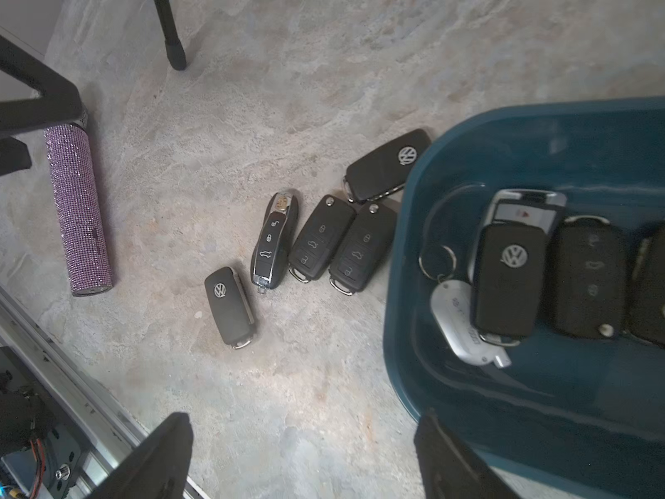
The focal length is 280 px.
* **forward distance from fingertips along the gripper's pointing direction to the lone VW key:** 147 mm
* **the teal storage box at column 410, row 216 separation from fingertips:** 116 mm
* **the lone VW key offset left or right of the fingertips:** 67 mm to the left
